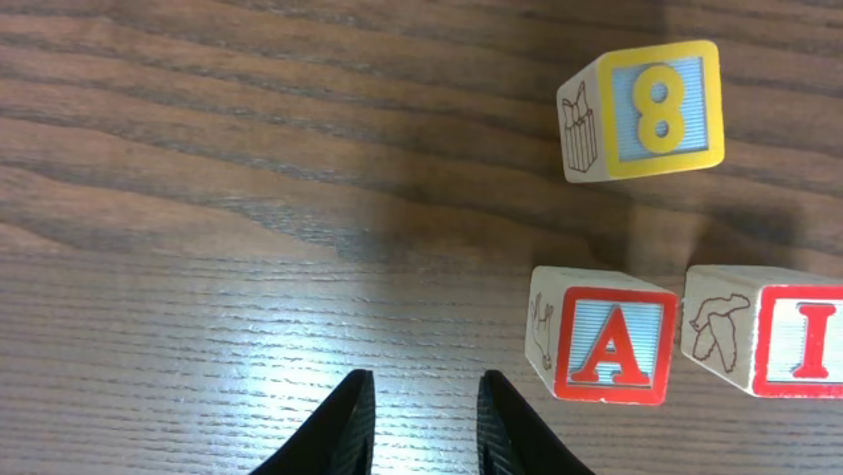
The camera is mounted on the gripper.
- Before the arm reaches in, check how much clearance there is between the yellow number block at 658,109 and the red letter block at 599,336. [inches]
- 1.0 inches
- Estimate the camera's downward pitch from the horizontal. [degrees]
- 85 degrees
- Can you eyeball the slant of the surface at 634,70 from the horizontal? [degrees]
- 1 degree
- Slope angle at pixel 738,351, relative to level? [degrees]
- 89 degrees
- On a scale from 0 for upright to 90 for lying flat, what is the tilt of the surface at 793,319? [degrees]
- 85 degrees
